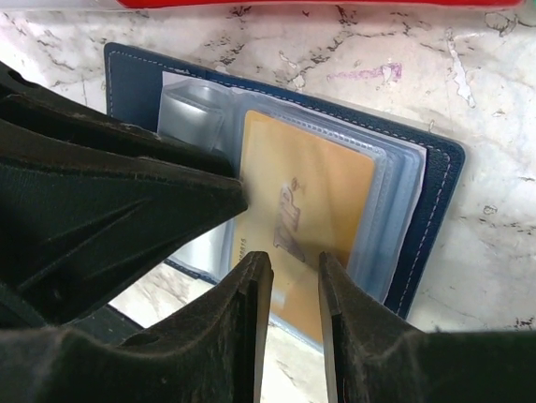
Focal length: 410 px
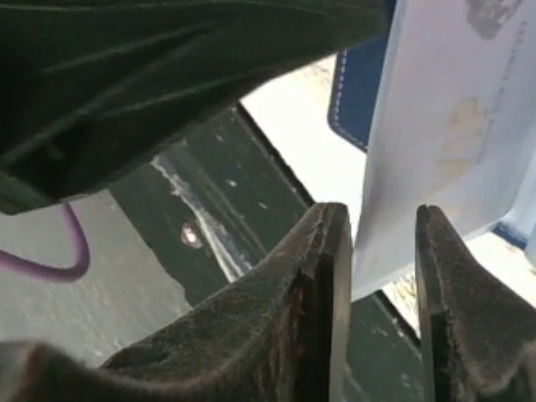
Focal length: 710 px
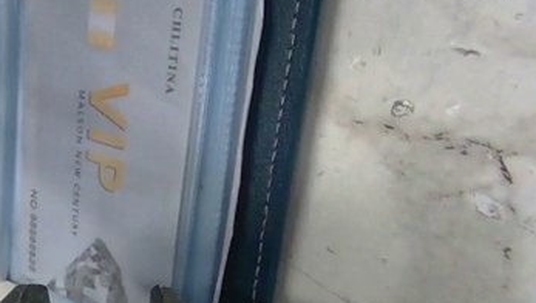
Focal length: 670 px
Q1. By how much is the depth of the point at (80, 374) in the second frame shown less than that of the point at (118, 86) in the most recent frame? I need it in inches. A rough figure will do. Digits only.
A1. 4

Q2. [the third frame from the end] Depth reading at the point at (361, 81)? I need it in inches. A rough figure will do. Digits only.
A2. 5

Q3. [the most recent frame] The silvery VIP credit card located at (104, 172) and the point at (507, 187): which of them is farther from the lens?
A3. silvery VIP credit card located at (104, 172)

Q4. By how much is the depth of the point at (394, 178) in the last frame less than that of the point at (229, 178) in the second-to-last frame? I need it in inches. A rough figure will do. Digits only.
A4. 6

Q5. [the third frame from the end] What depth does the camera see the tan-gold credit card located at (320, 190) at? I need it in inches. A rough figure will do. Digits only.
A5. 6

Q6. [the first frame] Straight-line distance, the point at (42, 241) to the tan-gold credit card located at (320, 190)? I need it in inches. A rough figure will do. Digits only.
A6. 4

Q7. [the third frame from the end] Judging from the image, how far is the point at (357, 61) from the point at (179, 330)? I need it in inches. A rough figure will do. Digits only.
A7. 4

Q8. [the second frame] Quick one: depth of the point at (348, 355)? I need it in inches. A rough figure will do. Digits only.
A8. 11

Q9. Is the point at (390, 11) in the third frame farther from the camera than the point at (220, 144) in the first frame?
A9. nope

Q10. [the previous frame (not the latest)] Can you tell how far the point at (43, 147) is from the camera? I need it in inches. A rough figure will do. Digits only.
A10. 6

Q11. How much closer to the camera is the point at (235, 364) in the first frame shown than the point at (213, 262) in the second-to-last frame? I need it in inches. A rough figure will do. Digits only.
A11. 10

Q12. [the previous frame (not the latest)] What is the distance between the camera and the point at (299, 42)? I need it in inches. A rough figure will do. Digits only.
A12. 6

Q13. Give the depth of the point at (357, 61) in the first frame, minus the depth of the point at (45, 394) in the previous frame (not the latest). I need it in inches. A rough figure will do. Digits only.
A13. 4

